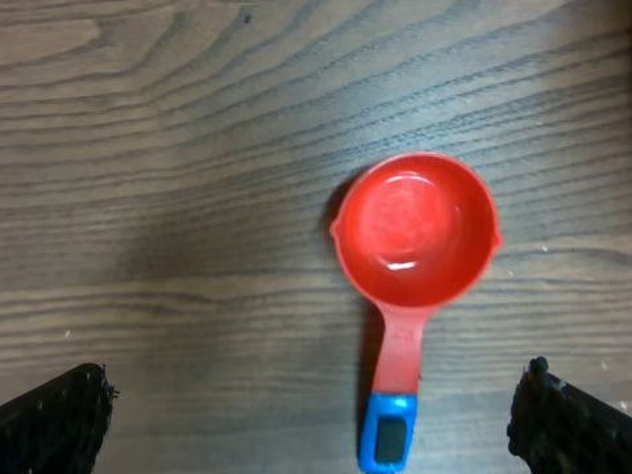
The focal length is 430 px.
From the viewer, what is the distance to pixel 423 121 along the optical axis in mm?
195

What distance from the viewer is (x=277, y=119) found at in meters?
0.20

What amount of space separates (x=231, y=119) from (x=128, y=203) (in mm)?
62

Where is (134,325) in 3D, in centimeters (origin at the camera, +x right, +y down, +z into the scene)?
(-8.7, 4.3, 20.5)

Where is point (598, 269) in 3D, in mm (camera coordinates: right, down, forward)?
(133, 15, 199)

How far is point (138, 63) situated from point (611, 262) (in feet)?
0.78

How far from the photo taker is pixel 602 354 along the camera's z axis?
20.2 cm

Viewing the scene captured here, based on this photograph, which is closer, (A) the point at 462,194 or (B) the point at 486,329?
(A) the point at 462,194

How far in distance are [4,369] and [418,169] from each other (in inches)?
8.58

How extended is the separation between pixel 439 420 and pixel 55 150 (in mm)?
223

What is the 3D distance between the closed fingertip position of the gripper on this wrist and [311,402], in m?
0.12

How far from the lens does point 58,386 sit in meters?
0.08

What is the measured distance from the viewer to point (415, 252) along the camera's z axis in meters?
0.19

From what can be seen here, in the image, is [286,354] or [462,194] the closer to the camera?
[462,194]

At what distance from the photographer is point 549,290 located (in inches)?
7.88

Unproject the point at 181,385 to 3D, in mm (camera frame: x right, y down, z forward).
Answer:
(-66, 72, 207)

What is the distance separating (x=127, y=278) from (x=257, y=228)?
0.220ft

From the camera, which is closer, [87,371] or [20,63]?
[87,371]

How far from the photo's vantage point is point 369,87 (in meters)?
0.19

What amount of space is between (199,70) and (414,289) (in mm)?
137

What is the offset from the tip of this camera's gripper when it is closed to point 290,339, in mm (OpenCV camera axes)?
(-12, 15, 109)

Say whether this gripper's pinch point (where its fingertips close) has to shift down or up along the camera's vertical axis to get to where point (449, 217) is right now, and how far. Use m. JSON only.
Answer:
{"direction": "up", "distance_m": 0.042}

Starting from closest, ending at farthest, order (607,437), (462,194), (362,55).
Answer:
(607,437), (462,194), (362,55)

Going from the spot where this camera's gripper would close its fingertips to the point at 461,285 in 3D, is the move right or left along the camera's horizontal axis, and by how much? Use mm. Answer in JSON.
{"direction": "right", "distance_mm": 60}

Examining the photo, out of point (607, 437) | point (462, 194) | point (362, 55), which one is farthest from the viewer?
point (362, 55)

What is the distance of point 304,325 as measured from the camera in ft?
0.67

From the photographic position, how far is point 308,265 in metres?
0.20
